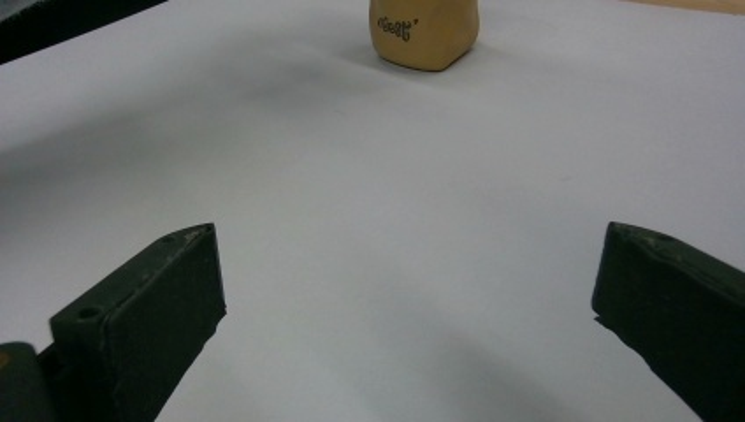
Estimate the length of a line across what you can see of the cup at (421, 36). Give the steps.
True size ≈ 8.0 cm
Opposite edges: (371, 36), (477, 36)
Apparent size = 477 − 371 = 106 px
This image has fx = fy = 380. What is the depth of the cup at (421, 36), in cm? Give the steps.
Depth = focal length × true size / apparent size = 380 × 8.0 / 106 = 28.7 cm
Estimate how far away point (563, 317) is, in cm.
14.5
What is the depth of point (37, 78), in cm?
41.3
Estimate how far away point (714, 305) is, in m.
0.063
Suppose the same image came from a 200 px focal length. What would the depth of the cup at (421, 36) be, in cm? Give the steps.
Depth = focal length × true size / apparent size = 200 × 8.0 / 106 = 15.1 cm
